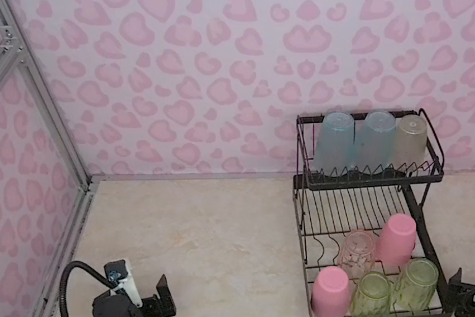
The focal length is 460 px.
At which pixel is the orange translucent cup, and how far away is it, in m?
(358, 247), 1.017 m
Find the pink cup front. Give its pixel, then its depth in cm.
(332, 286), 87.6 cm
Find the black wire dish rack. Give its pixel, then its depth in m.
(370, 245), 1.039 m
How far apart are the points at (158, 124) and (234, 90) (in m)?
0.212
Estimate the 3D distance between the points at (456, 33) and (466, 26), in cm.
2.3
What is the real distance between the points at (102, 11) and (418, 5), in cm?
63.6
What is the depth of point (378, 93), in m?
1.078
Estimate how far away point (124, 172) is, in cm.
125.5
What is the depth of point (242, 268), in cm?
104.7
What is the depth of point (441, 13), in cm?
94.7
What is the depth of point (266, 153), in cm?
120.9
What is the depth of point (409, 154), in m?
0.946
